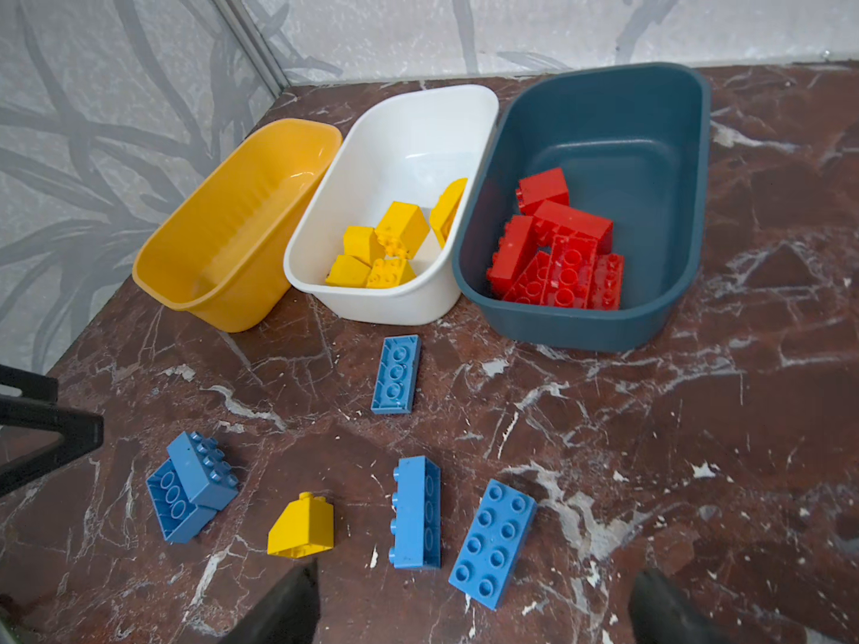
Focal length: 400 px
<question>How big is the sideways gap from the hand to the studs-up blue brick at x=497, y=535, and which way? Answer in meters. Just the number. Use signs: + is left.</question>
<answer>-0.020</answer>
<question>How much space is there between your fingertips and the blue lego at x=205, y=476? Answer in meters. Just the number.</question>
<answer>0.304</answer>
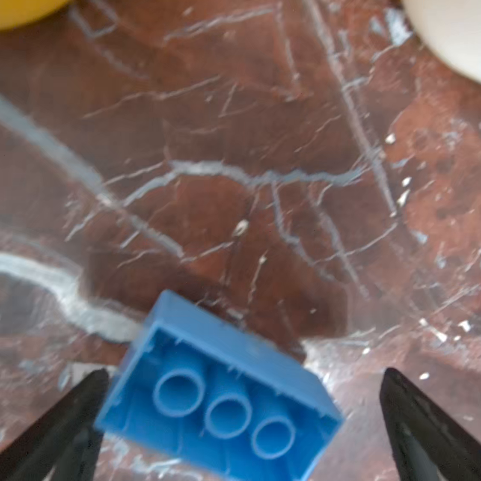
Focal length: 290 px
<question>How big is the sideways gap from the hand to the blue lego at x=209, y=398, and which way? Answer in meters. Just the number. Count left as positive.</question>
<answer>0.009</answer>
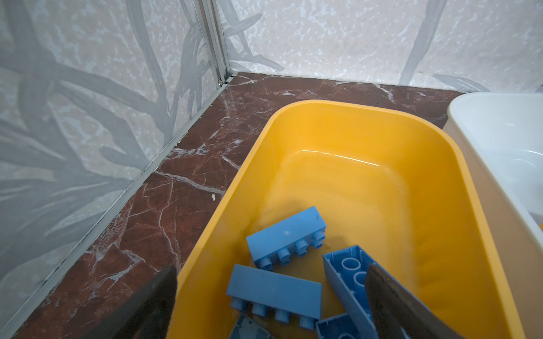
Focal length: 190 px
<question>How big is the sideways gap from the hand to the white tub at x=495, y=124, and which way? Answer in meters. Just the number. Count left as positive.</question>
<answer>-0.255</answer>
